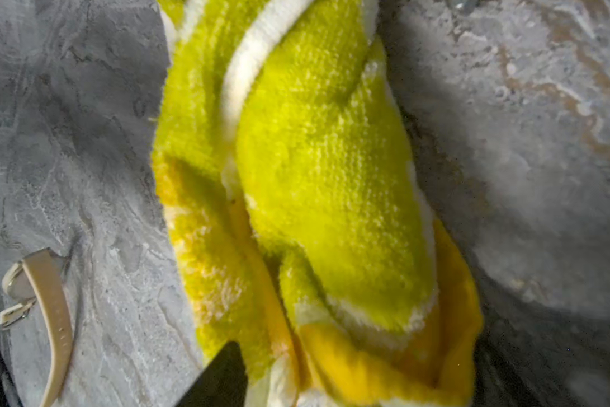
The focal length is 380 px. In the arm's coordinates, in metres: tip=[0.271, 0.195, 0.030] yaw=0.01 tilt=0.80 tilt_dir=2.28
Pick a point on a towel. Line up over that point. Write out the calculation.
Towel: pixel (320, 262)
Where the gripper would land: (359, 365)
Offset right in the picture: about -0.005 m
Offset up in the picture: about 0.025 m
Picture right, in the arm's axes = (cos(yaw), sin(yaw)) = (cos(0.01), sin(0.01)) = (1.000, 0.010)
Picture up, in the arm's axes = (-sin(yaw), cos(yaw)) = (-0.010, 1.000)
Move = offset right * picture right + offset up * picture up = -0.005 * (1.000, 0.010) + 0.025 * (-0.010, 1.000) = (-0.005, 0.025) m
Target = tip + move = (0.271, 0.195) + (-0.005, 0.025) = (0.266, 0.220) m
Distance to move = sqrt((-0.005)^2 + 0.025^2) = 0.025 m
Lined up before the move (within 0.02 m)? 0.025 >= 0.02, so no
